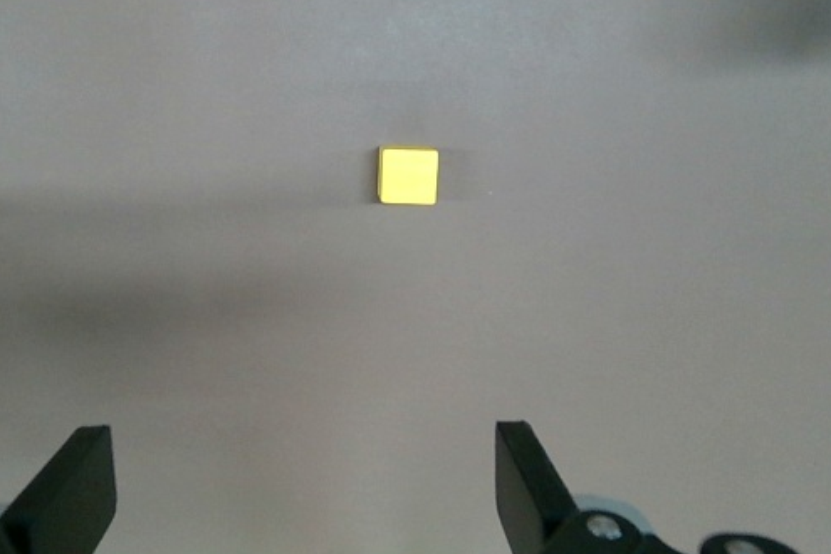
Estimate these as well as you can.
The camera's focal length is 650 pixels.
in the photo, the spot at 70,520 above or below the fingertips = below
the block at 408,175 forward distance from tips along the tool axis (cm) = 43.2
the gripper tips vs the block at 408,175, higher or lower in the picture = lower
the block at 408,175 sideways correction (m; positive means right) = 0.070
